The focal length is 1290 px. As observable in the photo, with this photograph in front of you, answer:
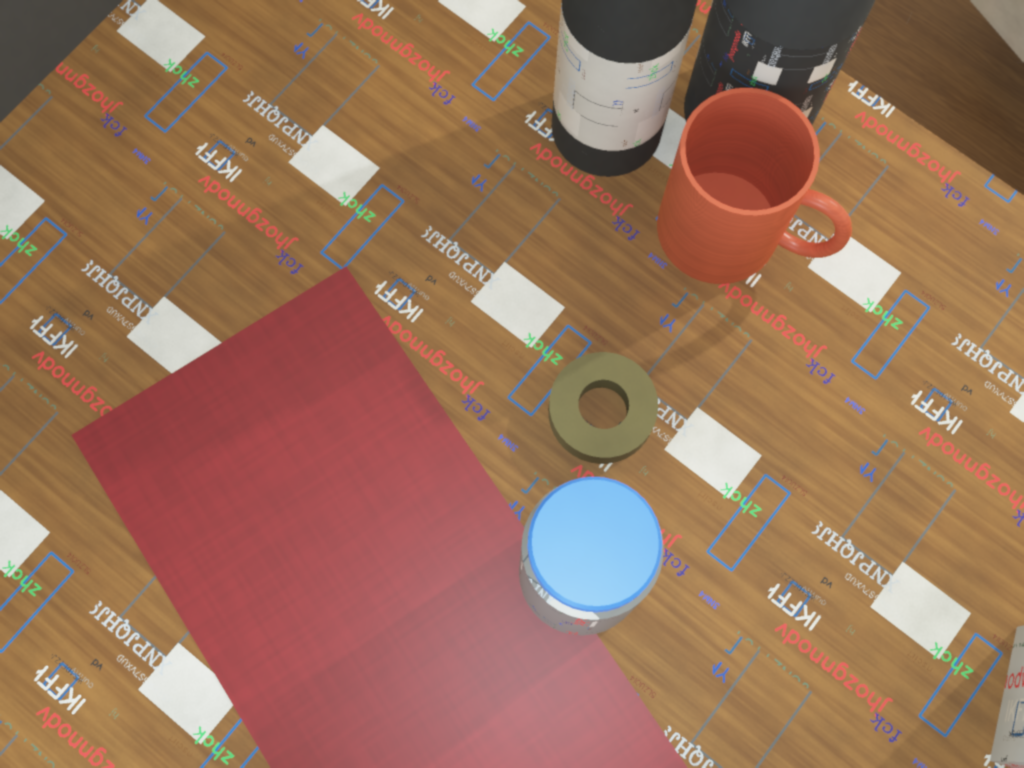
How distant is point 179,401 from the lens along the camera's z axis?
823mm

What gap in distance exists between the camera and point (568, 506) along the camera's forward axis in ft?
2.220

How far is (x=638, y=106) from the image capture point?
77.6cm

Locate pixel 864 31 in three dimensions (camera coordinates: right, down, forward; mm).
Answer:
(479, -479, 1748)

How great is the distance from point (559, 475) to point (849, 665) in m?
0.211

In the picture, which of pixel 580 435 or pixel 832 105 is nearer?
pixel 580 435

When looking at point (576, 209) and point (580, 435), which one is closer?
point (580, 435)

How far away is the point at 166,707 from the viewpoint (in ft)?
2.534

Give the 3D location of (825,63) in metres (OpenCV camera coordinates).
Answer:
(0.181, -0.185, 0.744)

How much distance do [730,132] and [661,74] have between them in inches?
3.22

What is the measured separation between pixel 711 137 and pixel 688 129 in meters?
0.063

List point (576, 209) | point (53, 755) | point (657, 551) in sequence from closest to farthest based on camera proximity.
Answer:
point (657, 551) < point (53, 755) < point (576, 209)

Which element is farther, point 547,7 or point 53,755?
point 547,7

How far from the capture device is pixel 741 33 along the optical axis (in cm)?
73.2

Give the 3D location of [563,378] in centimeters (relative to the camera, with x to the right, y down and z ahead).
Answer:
(3.2, -0.3, 81.0)

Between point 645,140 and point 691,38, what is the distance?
0.114 m

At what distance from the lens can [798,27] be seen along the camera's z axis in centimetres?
70.0

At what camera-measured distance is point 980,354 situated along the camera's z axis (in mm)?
837

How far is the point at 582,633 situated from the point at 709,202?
0.867ft

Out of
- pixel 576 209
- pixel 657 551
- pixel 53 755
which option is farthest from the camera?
pixel 576 209

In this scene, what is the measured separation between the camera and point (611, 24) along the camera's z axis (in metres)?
0.689

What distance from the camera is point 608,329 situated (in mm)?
839

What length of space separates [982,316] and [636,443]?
9.81 inches
